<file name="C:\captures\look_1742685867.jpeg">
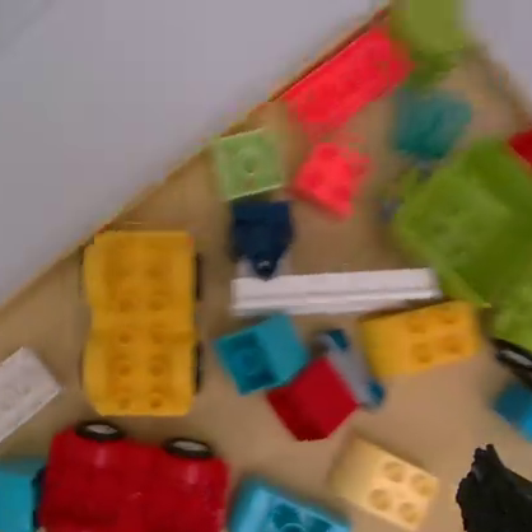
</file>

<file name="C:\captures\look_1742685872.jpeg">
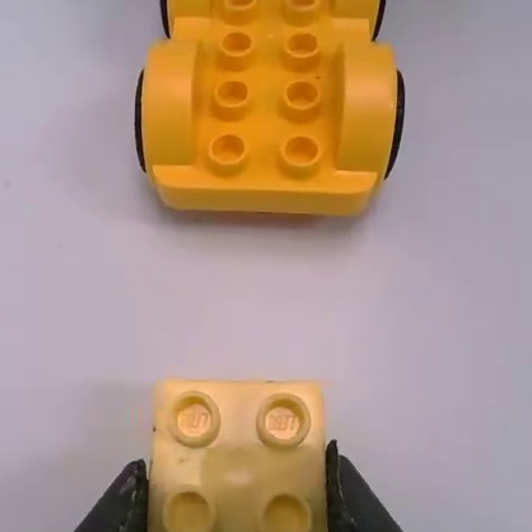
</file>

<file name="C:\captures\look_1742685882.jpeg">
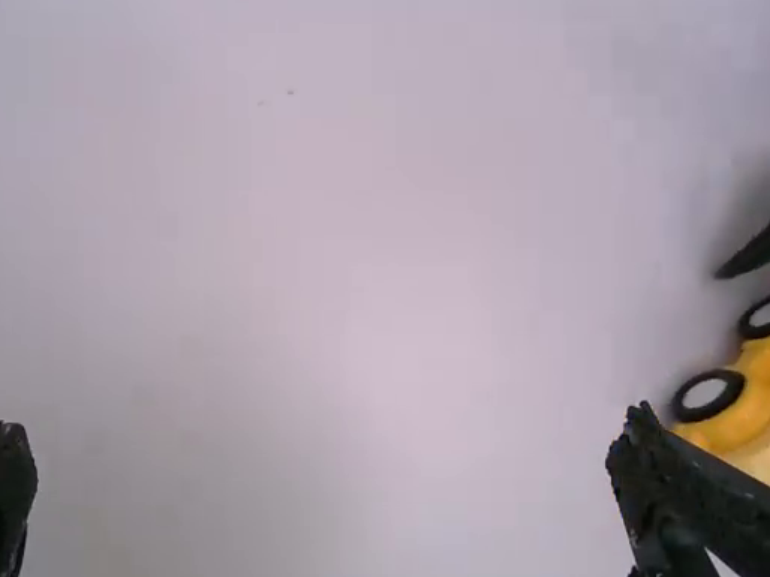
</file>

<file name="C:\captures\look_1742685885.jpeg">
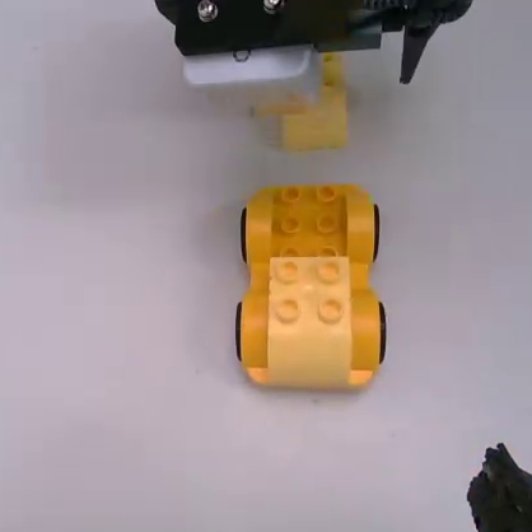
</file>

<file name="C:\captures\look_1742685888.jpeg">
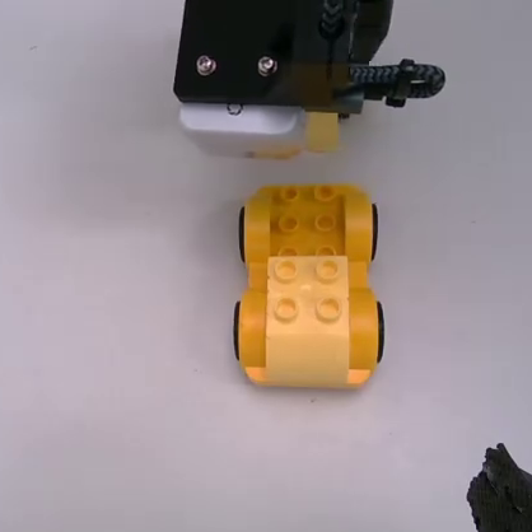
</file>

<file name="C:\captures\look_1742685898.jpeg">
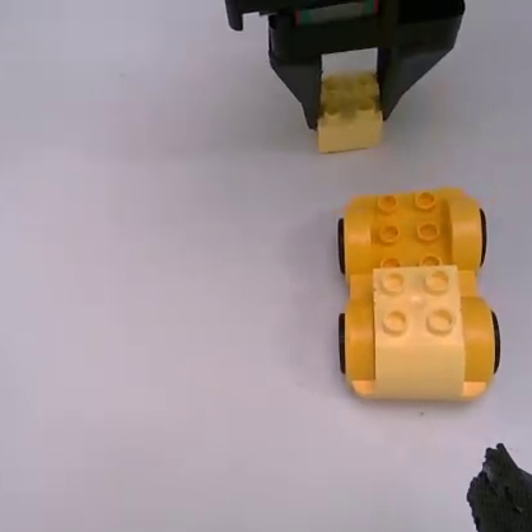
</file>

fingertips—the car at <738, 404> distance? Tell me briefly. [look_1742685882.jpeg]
About 190mm from the car at <738, 404>.
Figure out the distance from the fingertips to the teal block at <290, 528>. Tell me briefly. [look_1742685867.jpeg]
About 192mm straight-line.
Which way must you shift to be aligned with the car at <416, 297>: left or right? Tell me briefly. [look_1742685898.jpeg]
My answer: right.
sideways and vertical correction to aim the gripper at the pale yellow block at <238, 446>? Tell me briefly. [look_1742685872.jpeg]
Move the gripper 3mm right and 11mm up.
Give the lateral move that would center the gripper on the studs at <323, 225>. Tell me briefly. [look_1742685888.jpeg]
Around 47mm right.
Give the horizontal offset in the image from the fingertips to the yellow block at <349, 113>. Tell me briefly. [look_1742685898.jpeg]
Roughly 67mm right for the yellow block at <349, 113>.
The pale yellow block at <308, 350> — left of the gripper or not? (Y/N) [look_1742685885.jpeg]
N
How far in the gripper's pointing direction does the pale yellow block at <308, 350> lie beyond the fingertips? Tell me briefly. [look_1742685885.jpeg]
About 96mm along the axis.
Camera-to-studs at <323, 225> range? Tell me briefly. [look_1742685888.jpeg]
Depth: 222mm.
